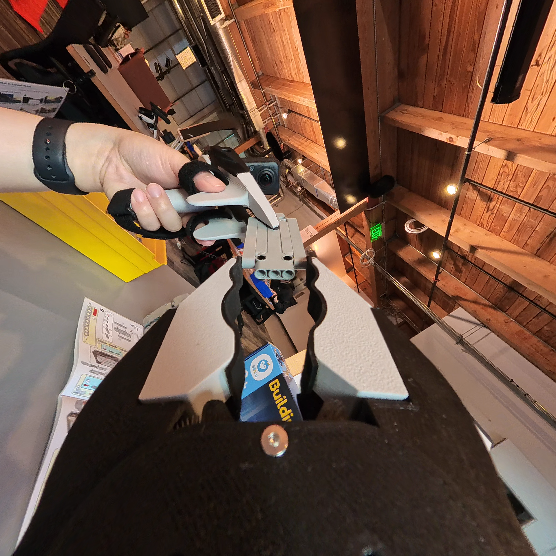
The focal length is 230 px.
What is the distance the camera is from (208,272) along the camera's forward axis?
329.4 centimetres

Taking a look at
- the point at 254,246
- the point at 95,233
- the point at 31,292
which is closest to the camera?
the point at 254,246

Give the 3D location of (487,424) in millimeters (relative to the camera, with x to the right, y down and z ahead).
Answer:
(2986, 2091, 3320)

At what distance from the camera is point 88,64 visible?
3.661 ft

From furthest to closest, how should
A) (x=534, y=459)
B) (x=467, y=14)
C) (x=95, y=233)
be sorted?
(x=534, y=459) > (x=467, y=14) > (x=95, y=233)

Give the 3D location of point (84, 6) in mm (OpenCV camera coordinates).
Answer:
(-1106, -1555, 1334)

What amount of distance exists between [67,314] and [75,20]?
1965 mm

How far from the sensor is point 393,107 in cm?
293.9

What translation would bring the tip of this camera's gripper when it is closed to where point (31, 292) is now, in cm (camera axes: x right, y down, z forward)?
(-34.9, 3.3, 17.8)

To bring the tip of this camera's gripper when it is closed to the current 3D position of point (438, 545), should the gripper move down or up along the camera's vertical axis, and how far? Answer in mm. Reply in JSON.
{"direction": "down", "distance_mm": 56}

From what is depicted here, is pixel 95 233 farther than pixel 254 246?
Yes

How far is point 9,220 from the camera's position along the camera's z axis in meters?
0.368

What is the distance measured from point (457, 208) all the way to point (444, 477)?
3.991 metres

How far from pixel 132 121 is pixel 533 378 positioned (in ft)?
18.027

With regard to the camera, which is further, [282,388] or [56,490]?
[282,388]

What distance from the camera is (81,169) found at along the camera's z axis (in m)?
0.208

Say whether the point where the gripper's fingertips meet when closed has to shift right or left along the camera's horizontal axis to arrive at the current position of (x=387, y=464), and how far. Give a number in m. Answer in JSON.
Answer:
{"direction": "right", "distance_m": 0.023}

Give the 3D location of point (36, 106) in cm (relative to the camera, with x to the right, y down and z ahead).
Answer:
(-111.8, -79.4, 107.8)

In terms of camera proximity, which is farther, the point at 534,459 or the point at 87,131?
the point at 534,459

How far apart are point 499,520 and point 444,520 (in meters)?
0.013

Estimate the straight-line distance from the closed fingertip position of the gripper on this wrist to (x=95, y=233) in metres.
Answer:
0.462

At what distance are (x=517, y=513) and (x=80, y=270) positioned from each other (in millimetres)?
4971

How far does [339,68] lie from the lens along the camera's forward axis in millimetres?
2442

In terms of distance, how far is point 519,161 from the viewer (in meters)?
1.932

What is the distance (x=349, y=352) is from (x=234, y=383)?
38 millimetres

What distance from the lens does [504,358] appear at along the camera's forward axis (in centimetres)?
363.5

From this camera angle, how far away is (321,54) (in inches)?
90.15
